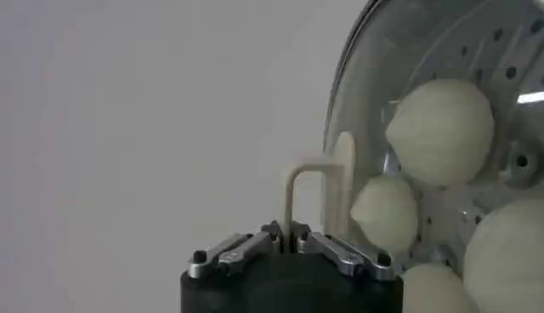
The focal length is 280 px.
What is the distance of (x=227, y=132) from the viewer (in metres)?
0.472

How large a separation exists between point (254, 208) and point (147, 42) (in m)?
0.325

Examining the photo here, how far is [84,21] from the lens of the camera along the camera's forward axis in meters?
0.437

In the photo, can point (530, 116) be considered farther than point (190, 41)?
No

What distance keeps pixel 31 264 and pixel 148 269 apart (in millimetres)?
203

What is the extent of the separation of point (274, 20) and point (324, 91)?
139mm

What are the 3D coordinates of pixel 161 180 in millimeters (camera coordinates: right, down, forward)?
(-189, 41, 485)

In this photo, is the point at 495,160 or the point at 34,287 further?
the point at 34,287

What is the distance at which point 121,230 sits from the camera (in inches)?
19.36

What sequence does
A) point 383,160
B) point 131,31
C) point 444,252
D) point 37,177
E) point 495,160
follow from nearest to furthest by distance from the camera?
1. point 495,160
2. point 444,252
3. point 383,160
4. point 131,31
5. point 37,177

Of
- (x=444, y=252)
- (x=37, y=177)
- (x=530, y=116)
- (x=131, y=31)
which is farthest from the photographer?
(x=37, y=177)

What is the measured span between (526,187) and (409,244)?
114mm

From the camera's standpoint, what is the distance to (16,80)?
0.455 meters

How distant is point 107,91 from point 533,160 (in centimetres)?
52.4

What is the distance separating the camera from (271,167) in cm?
49.2

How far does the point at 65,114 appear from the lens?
1.519 feet

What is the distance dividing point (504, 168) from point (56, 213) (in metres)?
0.612

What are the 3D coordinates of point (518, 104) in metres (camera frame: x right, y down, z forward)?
(0.146, -0.031, 0.163)

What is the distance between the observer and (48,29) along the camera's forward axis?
0.440 meters

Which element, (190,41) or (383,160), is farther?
(190,41)

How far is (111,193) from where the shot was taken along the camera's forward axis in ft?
1.592

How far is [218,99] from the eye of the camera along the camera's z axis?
18.08 inches

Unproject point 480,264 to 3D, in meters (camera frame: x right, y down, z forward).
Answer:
(0.100, 0.051, 0.132)
